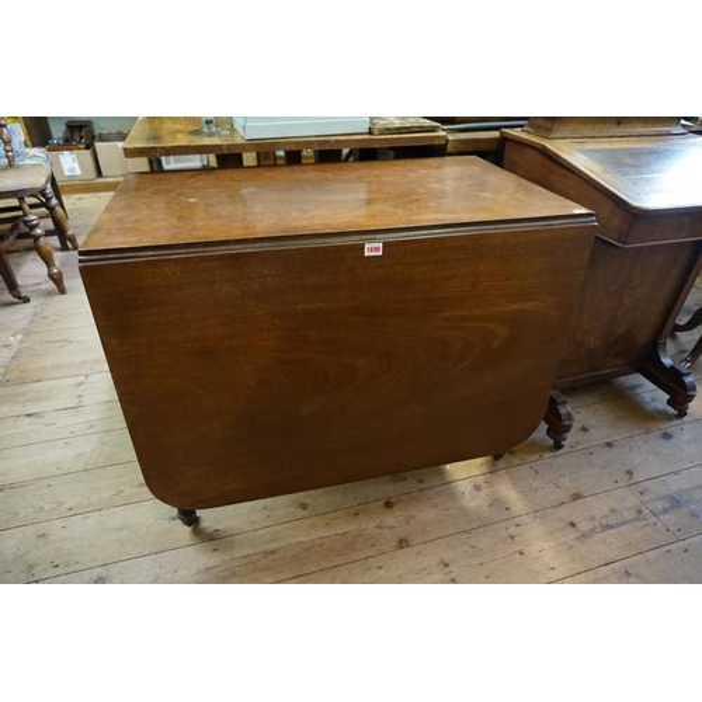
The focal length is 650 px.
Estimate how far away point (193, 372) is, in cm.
143.9
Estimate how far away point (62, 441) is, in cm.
207.3
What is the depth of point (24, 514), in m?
1.843
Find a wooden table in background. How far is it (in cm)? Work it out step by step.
Location: (261, 150)
Endpoints: (127, 142), (500, 145)
Span in pixels = √((500 - 127)² + (145 - 142)²) = 373 px
Real span ≈ 105.0 cm
Distance = focal length × real span / span in pixels = 650 × 105.0 / 373 = 183.0 cm
